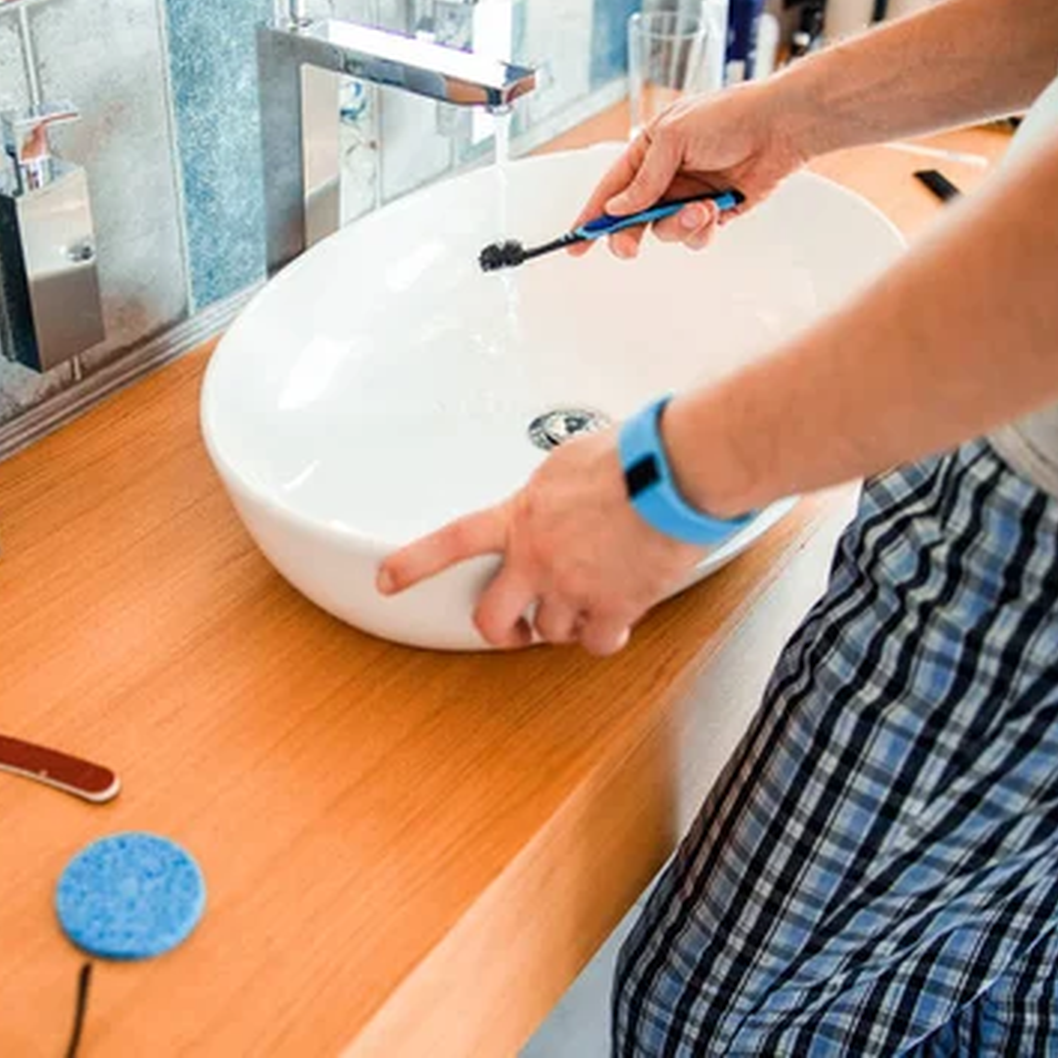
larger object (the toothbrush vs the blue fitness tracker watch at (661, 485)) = toothbrush
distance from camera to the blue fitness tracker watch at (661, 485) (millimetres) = 946
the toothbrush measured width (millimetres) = 13
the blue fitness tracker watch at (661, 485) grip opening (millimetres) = 23
